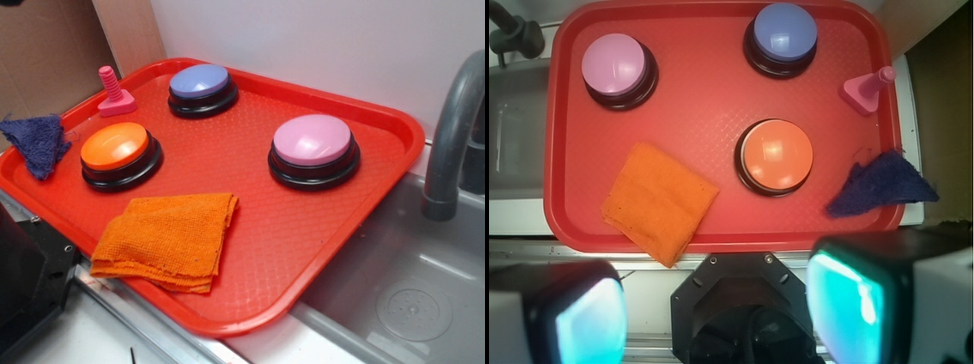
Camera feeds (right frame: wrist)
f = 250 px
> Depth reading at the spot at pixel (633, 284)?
10.9 inches from the camera.
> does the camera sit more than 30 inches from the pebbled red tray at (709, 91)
No
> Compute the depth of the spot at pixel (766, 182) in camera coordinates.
About 10.0 inches from the camera.
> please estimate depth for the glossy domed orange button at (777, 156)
Depth: 10.0 inches.
